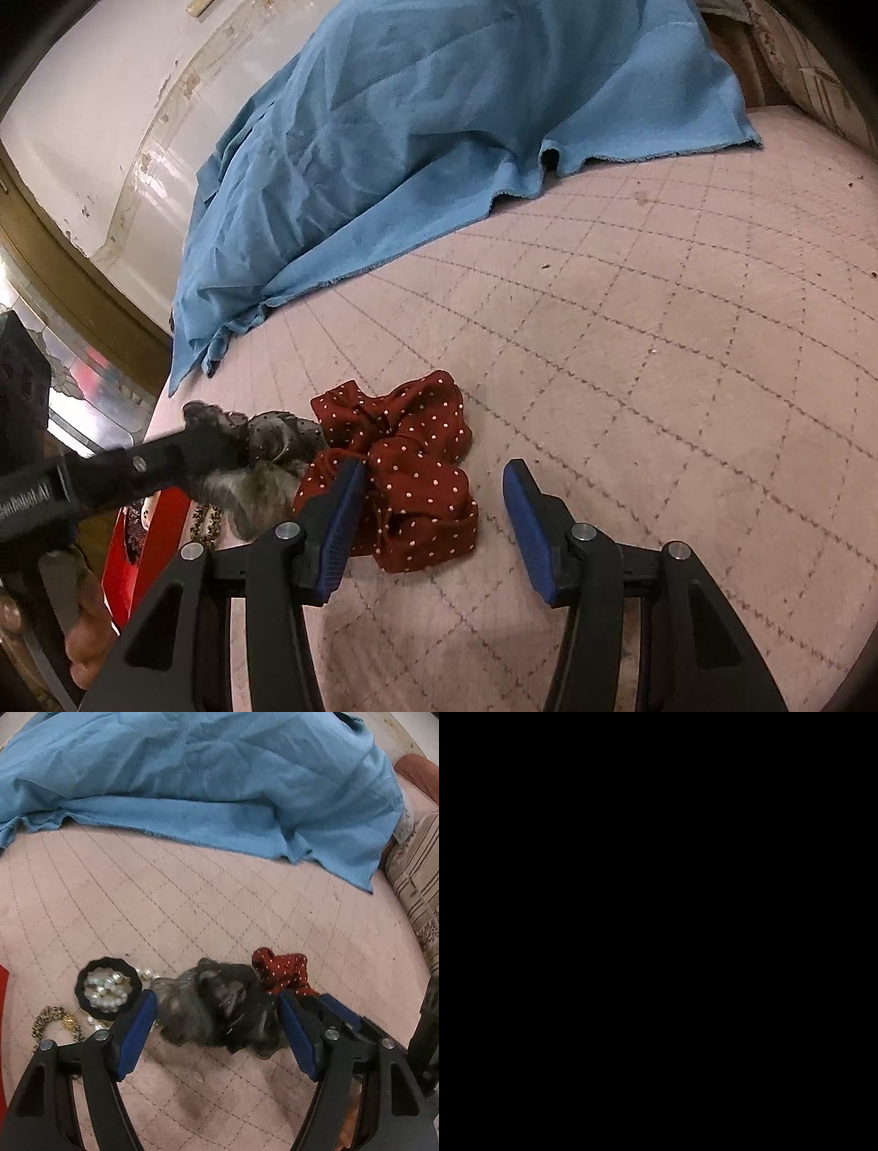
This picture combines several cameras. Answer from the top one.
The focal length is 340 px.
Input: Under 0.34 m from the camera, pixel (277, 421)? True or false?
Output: True.
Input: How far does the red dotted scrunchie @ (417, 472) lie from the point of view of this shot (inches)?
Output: It's roughly 4.7 in from the lens.
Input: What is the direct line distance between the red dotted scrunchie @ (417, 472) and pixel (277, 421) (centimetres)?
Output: That's roughly 7.7 cm.
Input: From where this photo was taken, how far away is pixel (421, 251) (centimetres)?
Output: Around 28.3 cm.
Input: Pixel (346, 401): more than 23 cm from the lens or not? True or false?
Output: False.
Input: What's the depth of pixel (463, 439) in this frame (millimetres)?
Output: About 140 mm.
